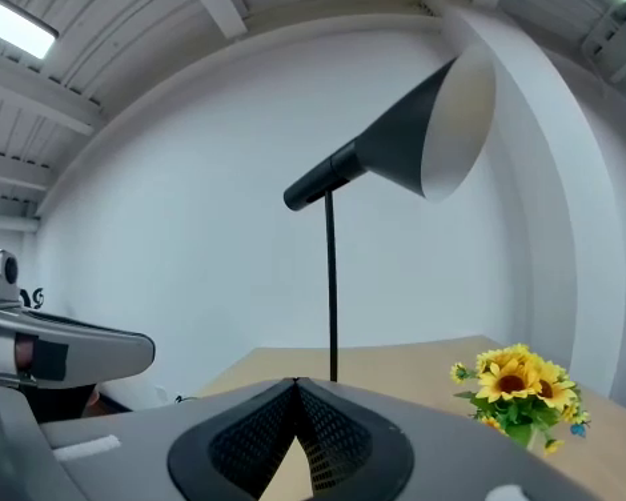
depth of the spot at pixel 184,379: 852 millimeters
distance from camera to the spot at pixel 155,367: 895 millimeters
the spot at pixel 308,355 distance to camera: 680 millimeters
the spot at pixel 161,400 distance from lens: 861 millimeters
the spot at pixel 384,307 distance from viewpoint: 738 millimeters
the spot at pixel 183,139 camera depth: 1025 millimeters
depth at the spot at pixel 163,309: 921 millimeters
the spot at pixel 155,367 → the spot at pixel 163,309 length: 408 millimeters
